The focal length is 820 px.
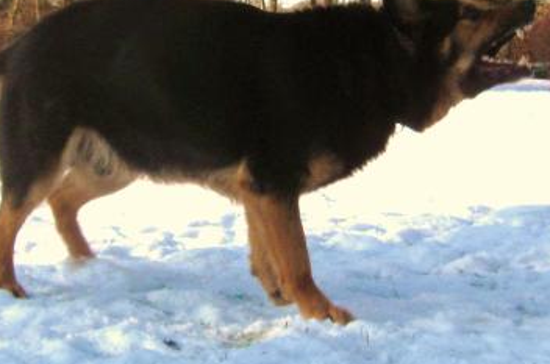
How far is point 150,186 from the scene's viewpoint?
7373 millimetres

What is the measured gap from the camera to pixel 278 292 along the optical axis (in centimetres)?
417

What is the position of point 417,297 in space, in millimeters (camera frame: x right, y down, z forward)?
(711, 576, 4239)

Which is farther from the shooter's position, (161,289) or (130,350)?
(161,289)

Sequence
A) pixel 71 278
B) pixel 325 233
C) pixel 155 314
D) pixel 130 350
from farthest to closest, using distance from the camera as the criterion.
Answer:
pixel 325 233 → pixel 71 278 → pixel 155 314 → pixel 130 350

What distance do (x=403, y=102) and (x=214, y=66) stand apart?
0.97 metres

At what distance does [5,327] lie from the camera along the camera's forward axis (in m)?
3.37

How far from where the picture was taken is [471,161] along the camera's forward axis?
8996mm

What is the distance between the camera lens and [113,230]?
18.3 ft

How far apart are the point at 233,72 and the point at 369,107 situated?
26.8 inches

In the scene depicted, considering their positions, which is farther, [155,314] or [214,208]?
[214,208]

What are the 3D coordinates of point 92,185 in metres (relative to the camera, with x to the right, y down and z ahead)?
(-1.05, 0.02, 4.72)

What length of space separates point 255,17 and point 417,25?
792 mm

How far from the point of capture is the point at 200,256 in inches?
195

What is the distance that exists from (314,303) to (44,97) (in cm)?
164

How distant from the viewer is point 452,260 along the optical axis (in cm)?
505

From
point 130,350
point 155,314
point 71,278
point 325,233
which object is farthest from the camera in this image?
point 325,233

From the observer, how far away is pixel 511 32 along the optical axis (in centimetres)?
414

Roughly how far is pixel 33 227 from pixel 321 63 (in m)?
2.54

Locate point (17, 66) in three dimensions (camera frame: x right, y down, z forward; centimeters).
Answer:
(-131, -59, 408)

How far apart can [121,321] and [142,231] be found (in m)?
2.07

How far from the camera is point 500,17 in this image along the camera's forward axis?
408 cm
